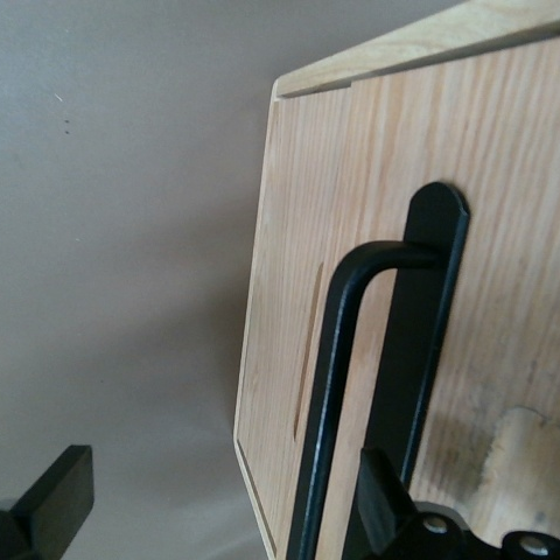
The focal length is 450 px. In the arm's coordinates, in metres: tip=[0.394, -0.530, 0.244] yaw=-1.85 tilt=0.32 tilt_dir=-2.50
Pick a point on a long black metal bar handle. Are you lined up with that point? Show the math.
Long black metal bar handle: at (438, 212)
Spot straight below the gripper: (166, 255)
Gap right in the image ≈ 0.070 m
Gap up in the image ≈ 0.077 m
Image right, in the arm's axes = (cos(yaw), sin(yaw)) = (cos(-1.85), sin(-1.85)) = (-0.276, -0.961)
Image up, in the arm's axes = (-sin(yaw), cos(yaw)) = (0.961, -0.276)
Move = gap right * image right + gap up * image up = 0.070 * (-0.276, -0.961) + 0.077 * (0.961, -0.276) = (0.055, -0.089) m
Target = tip + move = (0.394, -0.530) + (0.055, -0.089) = (0.449, -0.619) m
Distance to move = sqrt(0.055^2 + (-0.089)^2) = 0.105 m
Lined up (within 0.02 m)? 0.105 >= 0.02, so no
